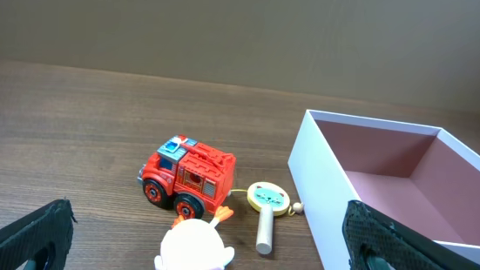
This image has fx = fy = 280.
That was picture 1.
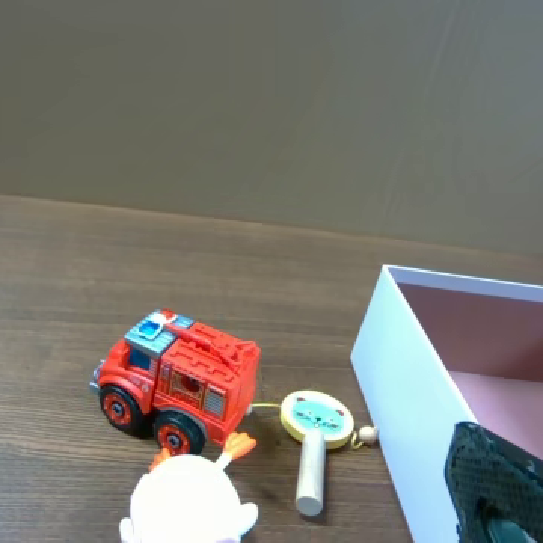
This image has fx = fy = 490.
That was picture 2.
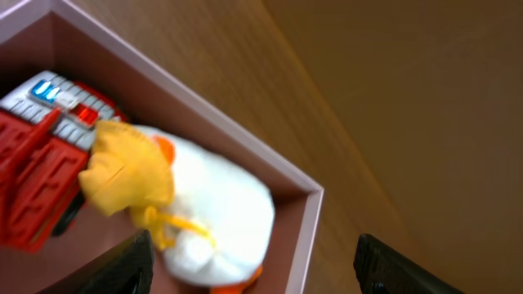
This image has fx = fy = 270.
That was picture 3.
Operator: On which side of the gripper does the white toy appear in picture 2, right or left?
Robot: left
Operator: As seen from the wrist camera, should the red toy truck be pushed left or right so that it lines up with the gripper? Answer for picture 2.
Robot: right
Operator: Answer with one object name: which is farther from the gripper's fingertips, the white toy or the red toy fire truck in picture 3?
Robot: red toy fire truck
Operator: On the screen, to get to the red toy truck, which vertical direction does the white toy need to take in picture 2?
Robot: up
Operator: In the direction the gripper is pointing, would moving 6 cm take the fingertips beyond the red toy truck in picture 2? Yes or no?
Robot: no
